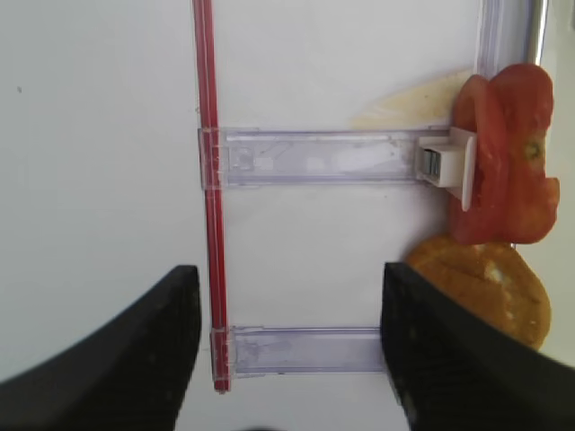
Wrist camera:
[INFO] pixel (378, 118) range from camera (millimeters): 270
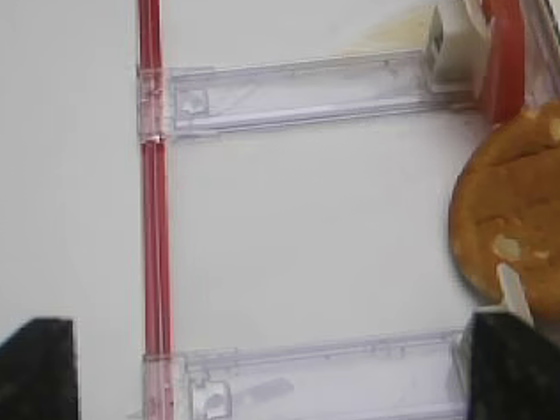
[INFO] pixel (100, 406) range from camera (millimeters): 334
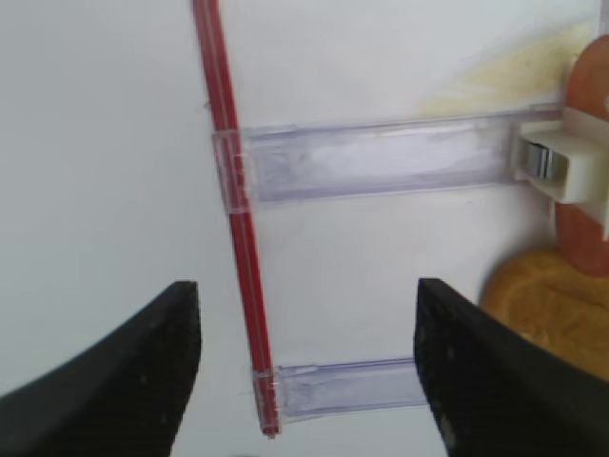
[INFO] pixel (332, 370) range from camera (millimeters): 268
